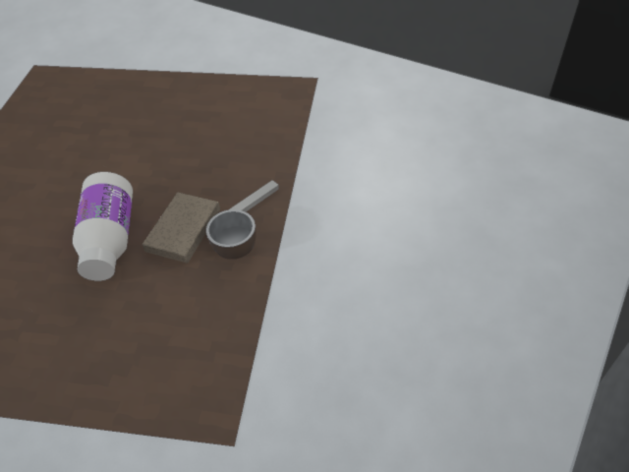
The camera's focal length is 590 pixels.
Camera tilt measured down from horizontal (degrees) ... 50°
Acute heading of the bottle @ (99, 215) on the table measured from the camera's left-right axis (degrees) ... 83°
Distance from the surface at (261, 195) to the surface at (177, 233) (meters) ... 0.090 metres
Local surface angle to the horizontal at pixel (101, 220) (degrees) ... 20°
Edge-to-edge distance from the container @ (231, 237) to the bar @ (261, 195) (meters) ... 0.005 metres
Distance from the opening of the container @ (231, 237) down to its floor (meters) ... 0.019 metres
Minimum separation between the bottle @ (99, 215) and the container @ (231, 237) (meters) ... 0.072 metres
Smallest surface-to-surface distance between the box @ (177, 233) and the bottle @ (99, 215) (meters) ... 0.013 metres
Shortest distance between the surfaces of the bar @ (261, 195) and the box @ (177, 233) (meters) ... 0.008 metres
